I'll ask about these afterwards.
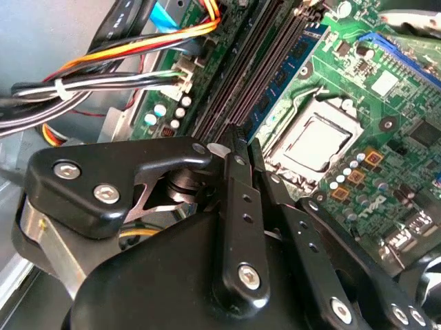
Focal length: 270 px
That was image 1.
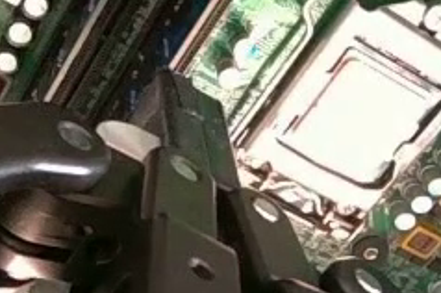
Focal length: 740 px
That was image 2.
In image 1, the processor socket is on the right.
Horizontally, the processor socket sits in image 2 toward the right.
